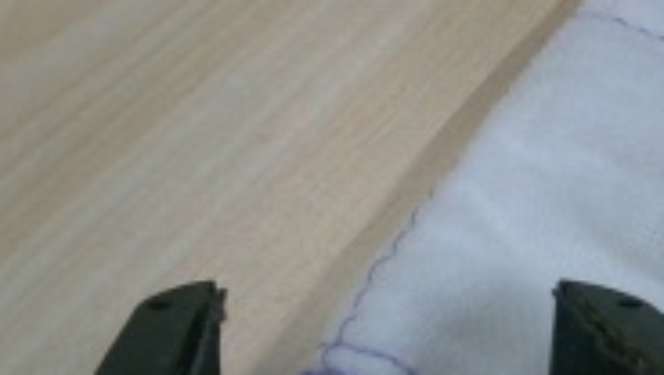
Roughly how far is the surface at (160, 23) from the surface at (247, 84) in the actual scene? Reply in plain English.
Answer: Between the surface at (160, 23) and the surface at (247, 84), the distance is 2.1 centimetres.
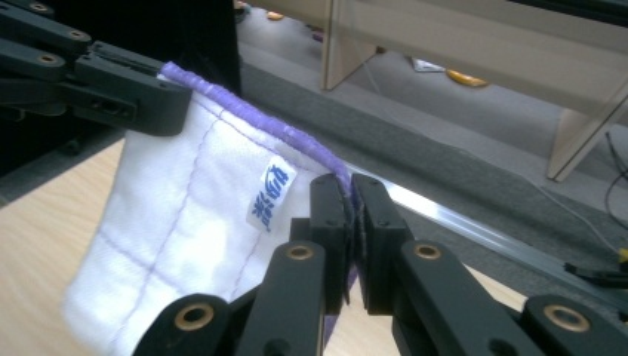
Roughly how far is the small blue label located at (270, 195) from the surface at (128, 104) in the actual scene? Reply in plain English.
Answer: Between the small blue label located at (270, 195) and the surface at (128, 104), the distance is 6.8 centimetres.
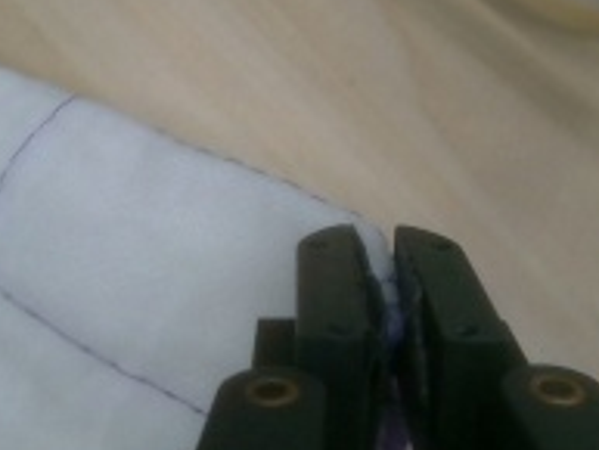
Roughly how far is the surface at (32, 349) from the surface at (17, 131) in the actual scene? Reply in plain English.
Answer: Between the surface at (32, 349) and the surface at (17, 131), the distance is 5.3 centimetres.
